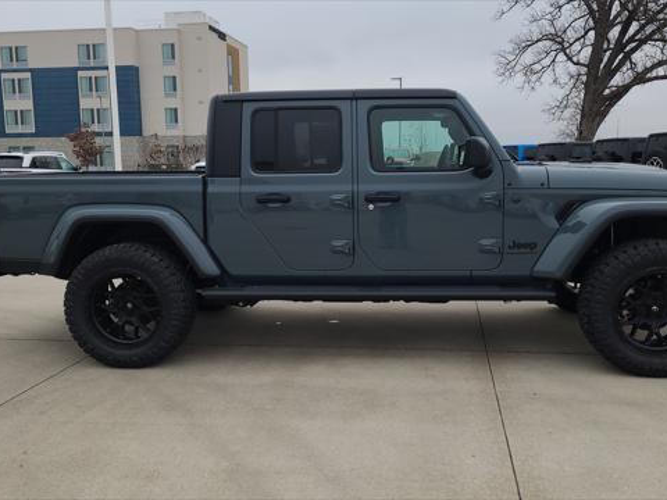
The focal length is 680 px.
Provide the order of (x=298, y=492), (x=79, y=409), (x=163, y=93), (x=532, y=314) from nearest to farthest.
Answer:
(x=298, y=492), (x=79, y=409), (x=532, y=314), (x=163, y=93)

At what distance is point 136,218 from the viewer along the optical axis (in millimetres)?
4666

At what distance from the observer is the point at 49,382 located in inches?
181

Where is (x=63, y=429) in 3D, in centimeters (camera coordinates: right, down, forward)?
(-150, 100, 380)

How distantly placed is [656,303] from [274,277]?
2589 millimetres

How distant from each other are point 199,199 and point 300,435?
1.85 meters

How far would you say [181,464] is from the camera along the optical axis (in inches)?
132

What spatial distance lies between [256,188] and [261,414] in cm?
157

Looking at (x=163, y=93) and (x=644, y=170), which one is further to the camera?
(x=163, y=93)

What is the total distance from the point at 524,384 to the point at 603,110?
31.0 m

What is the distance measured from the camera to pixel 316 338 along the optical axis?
5.60 meters

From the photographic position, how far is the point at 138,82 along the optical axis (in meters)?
61.0

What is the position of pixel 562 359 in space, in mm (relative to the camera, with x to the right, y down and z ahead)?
(1667, 795, 4952)

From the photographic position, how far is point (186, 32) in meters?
61.3

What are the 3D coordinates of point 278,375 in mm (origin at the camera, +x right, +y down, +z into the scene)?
(-375, 860, 4664)

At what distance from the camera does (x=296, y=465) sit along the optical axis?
3.32 meters

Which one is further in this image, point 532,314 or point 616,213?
point 532,314

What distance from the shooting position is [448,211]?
4563mm

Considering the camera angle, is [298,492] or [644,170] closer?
[298,492]

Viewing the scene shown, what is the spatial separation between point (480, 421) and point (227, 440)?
4.60 feet

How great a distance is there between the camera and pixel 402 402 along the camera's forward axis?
4.13m

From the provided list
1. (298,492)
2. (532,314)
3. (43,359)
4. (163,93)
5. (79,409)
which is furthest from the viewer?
(163,93)

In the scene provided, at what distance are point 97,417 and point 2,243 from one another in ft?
5.65
